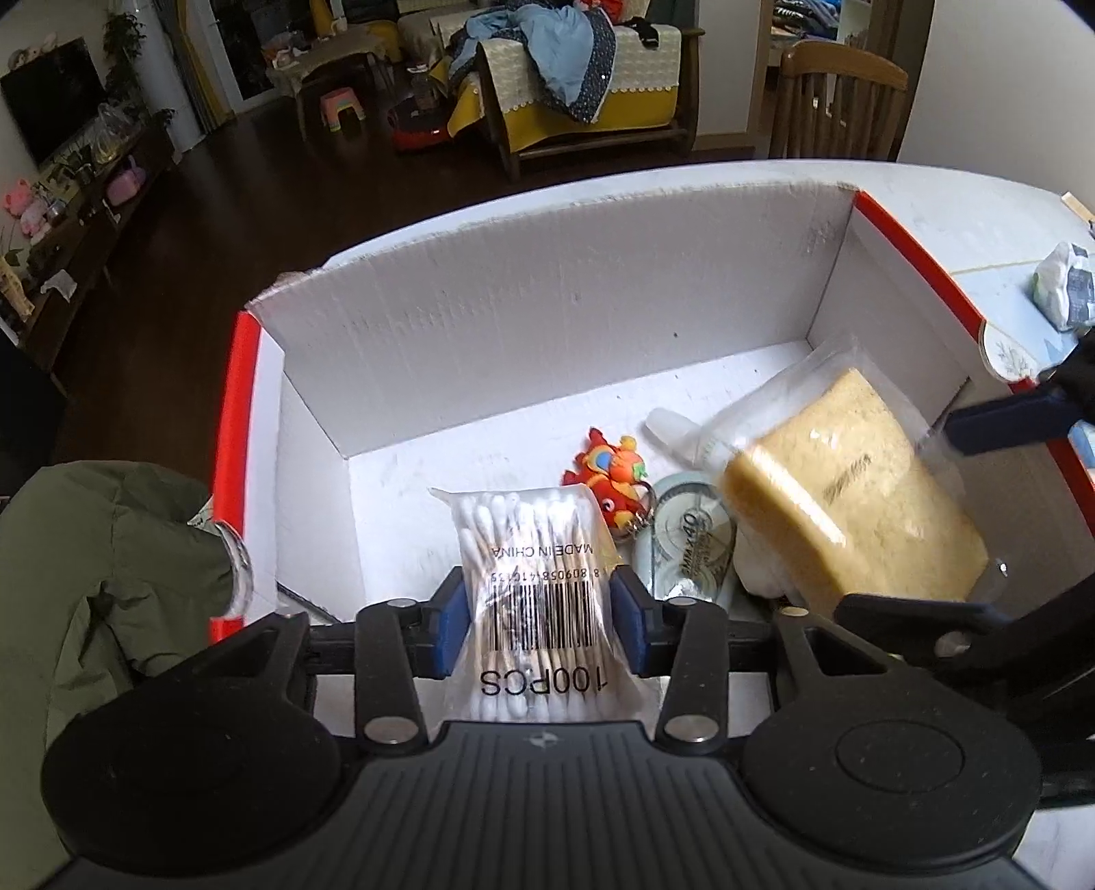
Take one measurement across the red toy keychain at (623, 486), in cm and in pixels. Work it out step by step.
Actual span ≈ 3.9 cm
Endpoints: (587, 450), (648, 512)
Apparent span = √((648 − 587)² + (512 − 450)²) = 87 px
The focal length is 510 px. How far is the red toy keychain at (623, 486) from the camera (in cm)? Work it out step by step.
Distance = focal length × actual span / apparent span = 510 × 3.9 / 87 = 22.9 cm
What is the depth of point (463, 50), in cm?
147.1
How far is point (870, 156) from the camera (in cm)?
96.6
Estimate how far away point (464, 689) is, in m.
0.122
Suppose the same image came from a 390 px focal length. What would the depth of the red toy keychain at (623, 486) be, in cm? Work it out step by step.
Distance = focal length × actual span / apparent span = 390 × 3.9 / 87 = 17.5 cm
